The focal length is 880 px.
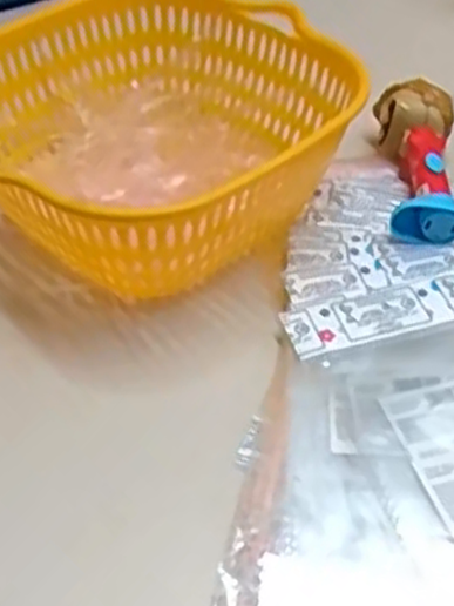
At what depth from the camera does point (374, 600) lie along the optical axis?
12.88 inches

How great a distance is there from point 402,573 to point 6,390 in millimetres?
199

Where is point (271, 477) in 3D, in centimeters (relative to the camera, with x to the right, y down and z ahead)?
(1.9, 7.4, 36.9)

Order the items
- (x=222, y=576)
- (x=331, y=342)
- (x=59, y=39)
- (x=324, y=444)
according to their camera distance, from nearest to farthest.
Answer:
(x=222, y=576) < (x=324, y=444) < (x=331, y=342) < (x=59, y=39)

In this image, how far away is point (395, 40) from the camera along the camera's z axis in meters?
0.77

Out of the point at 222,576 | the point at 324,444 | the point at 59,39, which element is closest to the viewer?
the point at 222,576

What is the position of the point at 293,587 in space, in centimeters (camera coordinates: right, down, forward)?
(2.6, 10.9, 33.2)

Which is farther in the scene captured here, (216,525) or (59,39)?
(59,39)

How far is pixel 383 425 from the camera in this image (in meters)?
0.38

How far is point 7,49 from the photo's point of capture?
511 millimetres

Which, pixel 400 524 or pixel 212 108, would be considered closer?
pixel 400 524

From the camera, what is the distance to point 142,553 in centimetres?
34.8

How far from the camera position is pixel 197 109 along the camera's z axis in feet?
1.84

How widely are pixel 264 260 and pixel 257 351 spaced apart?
69 mm

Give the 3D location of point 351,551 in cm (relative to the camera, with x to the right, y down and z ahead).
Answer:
(4.9, 9.8, 34.2)

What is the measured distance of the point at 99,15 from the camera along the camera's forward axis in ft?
1.78

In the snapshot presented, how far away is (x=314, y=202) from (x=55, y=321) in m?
0.16

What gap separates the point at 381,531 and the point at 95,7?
1.176 ft

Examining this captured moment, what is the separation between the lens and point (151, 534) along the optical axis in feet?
1.17

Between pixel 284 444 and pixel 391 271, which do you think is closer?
pixel 284 444

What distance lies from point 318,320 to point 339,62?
0.14 metres

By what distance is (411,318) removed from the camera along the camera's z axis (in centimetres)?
43.3

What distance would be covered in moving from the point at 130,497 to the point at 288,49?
276mm
